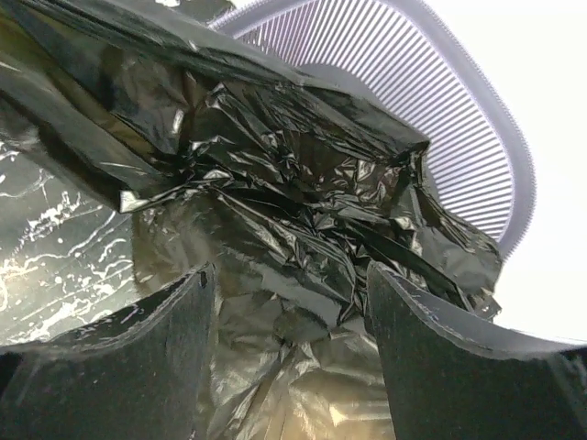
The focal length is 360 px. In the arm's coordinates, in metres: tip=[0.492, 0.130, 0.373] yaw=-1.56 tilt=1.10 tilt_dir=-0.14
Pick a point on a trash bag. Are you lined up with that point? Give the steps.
Trash bag: pixel (258, 173)
Where the gripper would land if it went straight down: (270, 276)
Offset right in the image ≈ -0.006 m
Offset up in the image ≈ 0.059 m
Image right, in the arm's axes = (cos(yaw), sin(yaw)) = (cos(-1.56), sin(-1.56)) = (0.011, -1.000)
Image up, in the arm's axes = (-sin(yaw), cos(yaw)) = (1.000, 0.011)
Move = offset right * image right + offset up * image up = -0.006 * (0.011, -1.000) + 0.059 * (1.000, 0.011) = (0.059, 0.007) m
New position = tip + move = (0.492, 0.130) + (0.059, 0.007) = (0.551, 0.137) m
Distance to move = sqrt(0.059^2 + 0.007^2) = 0.059 m
Lined up (within 0.02 m)? 0.059 >= 0.02, so no
